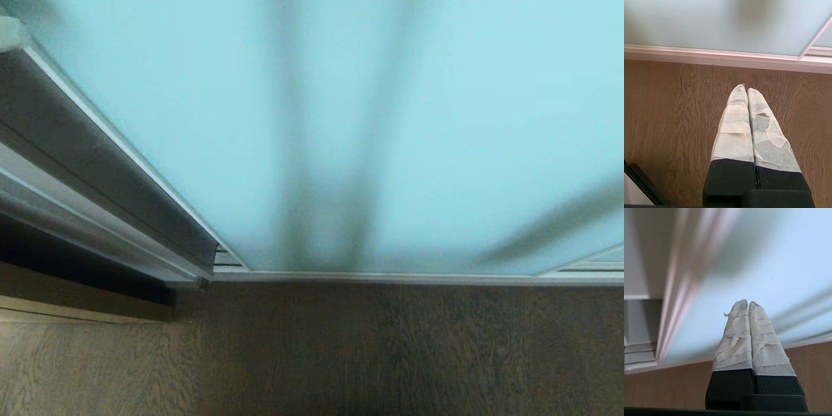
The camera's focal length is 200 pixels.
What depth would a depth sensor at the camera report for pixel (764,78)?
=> 75.1 cm.
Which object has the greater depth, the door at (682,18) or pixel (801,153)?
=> Pixel (801,153).
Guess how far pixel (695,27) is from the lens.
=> 55.4 cm.
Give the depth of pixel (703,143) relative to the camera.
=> 69.8 cm.
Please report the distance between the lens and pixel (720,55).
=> 70.0 cm.
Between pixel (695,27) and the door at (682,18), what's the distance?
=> 4.5 cm.
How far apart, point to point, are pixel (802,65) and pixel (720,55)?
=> 29.8 cm.
